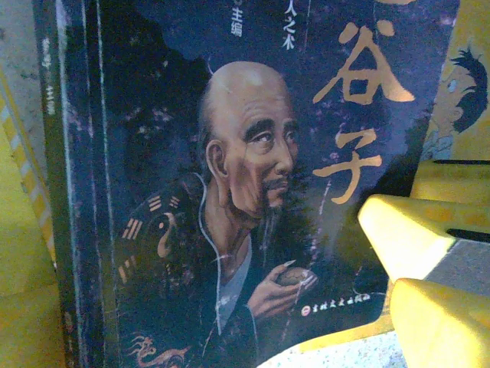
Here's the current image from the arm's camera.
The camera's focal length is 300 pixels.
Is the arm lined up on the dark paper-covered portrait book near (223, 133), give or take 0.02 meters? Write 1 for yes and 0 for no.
0
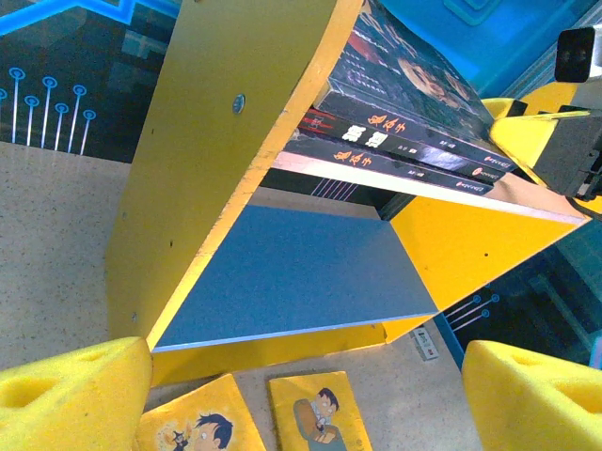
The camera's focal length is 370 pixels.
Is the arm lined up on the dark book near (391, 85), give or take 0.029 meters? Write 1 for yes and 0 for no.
0
